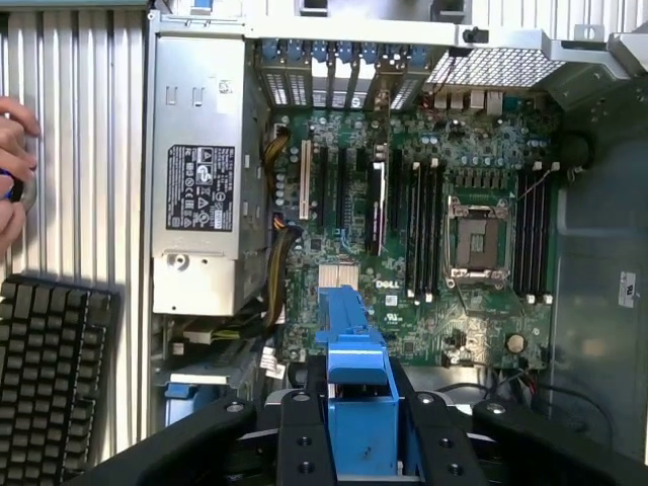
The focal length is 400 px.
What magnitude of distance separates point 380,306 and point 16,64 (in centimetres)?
51.3

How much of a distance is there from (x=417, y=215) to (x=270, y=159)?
0.570ft

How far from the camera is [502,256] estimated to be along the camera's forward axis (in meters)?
0.454

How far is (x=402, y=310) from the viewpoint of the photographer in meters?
0.457

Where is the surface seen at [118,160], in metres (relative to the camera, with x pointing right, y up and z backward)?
(-0.243, 0.103, -0.469)

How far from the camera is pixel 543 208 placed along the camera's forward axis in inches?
17.77

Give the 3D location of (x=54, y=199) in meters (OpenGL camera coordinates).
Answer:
(-0.321, 0.057, -0.470)

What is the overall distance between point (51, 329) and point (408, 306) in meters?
0.405

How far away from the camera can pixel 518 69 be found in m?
0.349

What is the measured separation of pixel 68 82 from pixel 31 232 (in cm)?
18.3

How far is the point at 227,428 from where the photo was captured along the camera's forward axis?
93 mm

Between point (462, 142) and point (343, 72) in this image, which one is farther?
point (462, 142)

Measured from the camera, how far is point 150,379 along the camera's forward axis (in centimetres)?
30.9

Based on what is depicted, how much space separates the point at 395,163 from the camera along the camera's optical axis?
0.446 m

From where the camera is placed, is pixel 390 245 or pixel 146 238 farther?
pixel 390 245

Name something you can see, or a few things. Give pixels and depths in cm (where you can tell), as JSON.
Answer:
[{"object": "green motherboard", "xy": [425, 203], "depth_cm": 44.4}, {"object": "disk", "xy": [355, 334]}]

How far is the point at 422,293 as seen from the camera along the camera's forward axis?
44.1 cm

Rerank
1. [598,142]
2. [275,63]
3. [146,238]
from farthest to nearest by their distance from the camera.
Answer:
[598,142] > [275,63] > [146,238]
